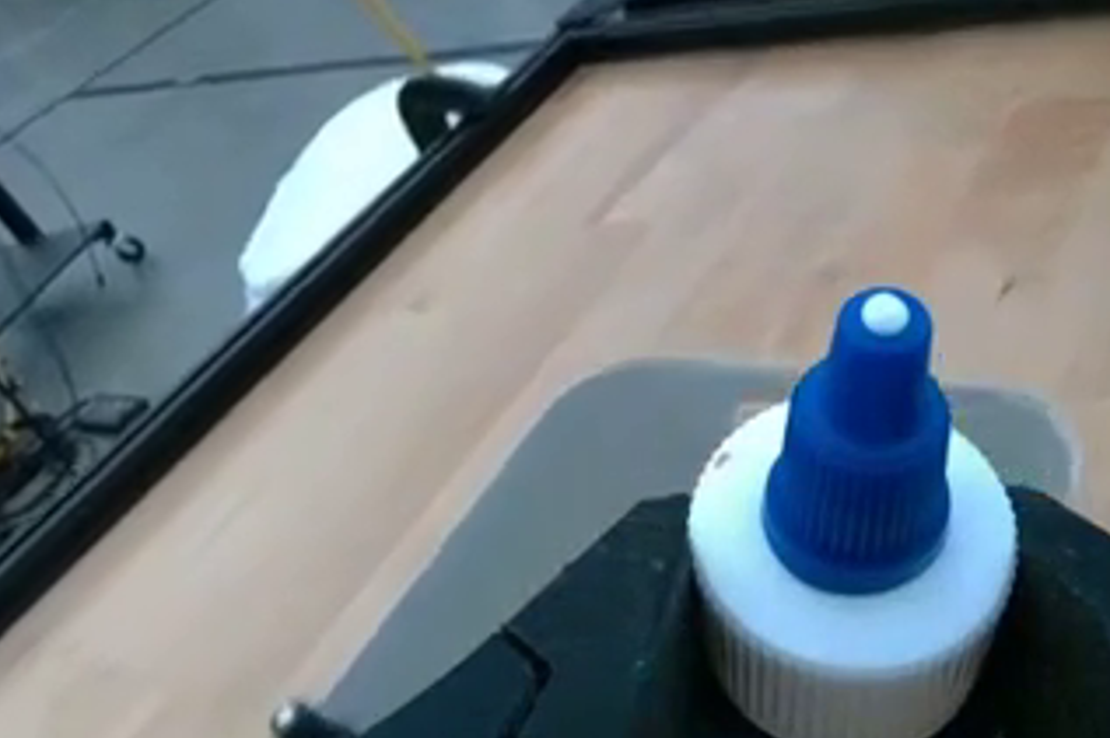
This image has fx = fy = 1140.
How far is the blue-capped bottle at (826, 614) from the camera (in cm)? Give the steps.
Actual size ≈ 2.3 cm
Edges: (706, 612), (1001, 617)
Size in pixels = sqrt((1001 - 706)^2 + (617 - 612)^2) = 295 px
Depth = focal length * actual size / size in pixels = 1140 * 2.3 / 295 = 8.9 cm
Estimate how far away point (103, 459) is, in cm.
49.7
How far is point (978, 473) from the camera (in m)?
0.093
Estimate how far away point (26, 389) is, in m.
2.682
